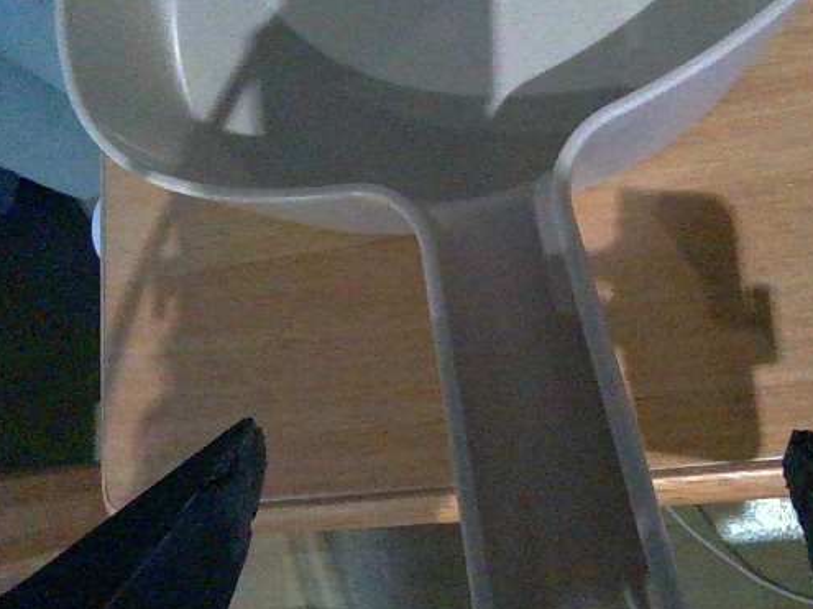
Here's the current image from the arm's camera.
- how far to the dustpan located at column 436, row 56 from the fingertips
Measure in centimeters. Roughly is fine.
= 15
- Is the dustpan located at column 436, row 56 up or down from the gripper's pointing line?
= up
